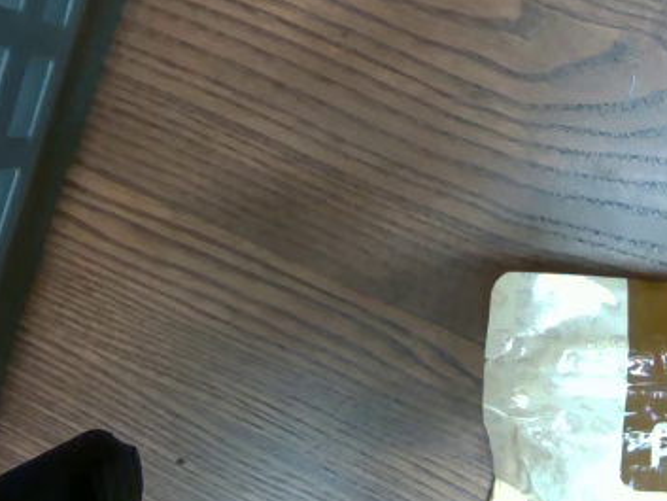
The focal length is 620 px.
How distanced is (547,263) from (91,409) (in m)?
0.20

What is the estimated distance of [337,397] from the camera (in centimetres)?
24.7

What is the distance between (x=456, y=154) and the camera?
0.739ft

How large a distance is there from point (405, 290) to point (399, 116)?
0.216 ft

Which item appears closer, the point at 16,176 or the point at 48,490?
the point at 48,490

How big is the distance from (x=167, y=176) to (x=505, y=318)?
0.14 metres

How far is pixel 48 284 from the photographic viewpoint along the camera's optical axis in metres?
0.27

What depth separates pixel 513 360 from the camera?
7.23 inches

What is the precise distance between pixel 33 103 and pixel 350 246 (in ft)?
0.37

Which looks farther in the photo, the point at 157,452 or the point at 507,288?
the point at 157,452

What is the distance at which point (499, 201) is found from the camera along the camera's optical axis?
22.4 cm

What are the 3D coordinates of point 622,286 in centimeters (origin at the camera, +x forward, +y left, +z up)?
(18.6, -9.2, -1.2)

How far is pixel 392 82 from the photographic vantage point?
0.23m

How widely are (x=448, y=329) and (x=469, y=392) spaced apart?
0.086 feet

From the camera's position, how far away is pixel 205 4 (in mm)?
240

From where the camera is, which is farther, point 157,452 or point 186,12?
point 157,452

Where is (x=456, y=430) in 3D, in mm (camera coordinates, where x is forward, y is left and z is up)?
(237, -49, -71)

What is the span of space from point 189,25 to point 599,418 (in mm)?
203

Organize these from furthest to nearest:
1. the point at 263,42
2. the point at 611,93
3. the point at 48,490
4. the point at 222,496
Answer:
the point at 222,496 > the point at 263,42 > the point at 611,93 > the point at 48,490

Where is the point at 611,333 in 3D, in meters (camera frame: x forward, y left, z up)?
(0.179, -0.085, -0.026)

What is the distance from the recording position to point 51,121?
22.4 cm

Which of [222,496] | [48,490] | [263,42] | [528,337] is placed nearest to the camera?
[48,490]

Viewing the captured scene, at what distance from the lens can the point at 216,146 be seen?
0.806 feet
